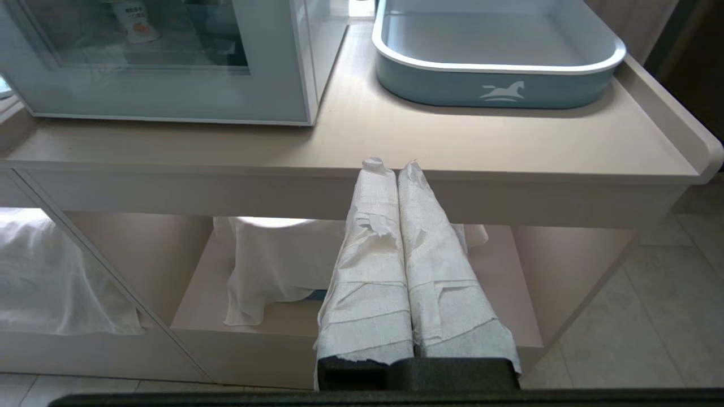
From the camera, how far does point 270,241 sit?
2.346 feet

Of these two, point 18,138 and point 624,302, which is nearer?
point 18,138

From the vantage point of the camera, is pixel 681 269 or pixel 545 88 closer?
pixel 545 88

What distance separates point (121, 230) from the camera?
0.661 metres

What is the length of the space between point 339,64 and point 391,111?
0.500 ft

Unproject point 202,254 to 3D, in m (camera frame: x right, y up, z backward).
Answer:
(-0.414, -0.128, -0.949)

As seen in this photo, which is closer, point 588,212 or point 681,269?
point 588,212

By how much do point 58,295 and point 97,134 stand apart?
56.9 centimetres

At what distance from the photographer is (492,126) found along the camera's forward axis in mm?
474

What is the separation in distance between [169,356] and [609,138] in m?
1.056

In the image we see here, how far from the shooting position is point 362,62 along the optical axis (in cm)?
59.0

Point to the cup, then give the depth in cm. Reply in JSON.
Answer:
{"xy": [135, 22], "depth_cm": 38.8}

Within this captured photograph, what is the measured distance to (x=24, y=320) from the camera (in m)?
0.842

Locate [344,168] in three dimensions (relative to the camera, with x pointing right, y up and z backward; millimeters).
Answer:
(-21, 42, -423)

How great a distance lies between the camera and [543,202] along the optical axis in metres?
0.450

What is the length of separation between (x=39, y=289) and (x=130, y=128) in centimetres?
62.2

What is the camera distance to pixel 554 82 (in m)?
0.467

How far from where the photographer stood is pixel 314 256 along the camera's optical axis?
736mm
